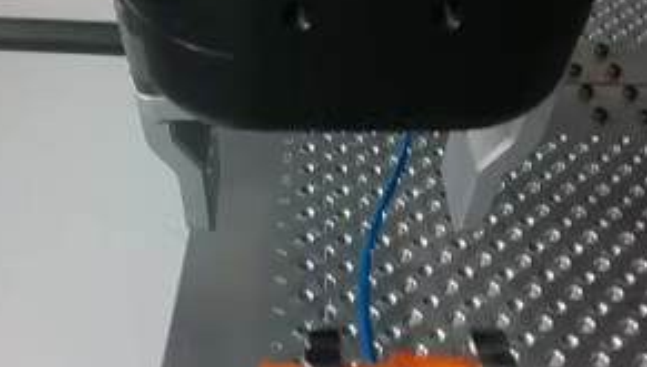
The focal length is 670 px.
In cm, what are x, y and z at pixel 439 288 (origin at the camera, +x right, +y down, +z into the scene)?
(5.7, 5.1, 33.6)

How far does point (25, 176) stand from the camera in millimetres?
397

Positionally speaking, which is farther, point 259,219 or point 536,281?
point 259,219

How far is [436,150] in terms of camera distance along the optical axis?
1.391 feet

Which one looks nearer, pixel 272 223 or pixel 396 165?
pixel 272 223

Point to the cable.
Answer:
(367,268)

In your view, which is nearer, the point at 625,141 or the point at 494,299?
the point at 494,299

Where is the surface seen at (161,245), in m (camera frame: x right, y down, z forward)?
(-0.086, 0.033, 0.356)

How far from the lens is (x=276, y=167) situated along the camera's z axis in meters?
0.40

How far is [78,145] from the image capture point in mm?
426

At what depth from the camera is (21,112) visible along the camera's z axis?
0.46 m

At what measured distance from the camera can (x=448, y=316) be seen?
323 millimetres

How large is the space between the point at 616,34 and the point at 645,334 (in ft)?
1.03

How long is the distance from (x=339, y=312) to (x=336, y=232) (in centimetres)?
5.4

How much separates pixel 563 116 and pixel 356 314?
0.23 metres

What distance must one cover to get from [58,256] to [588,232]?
0.28 meters

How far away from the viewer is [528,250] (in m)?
0.36

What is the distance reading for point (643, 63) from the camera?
52.2 centimetres
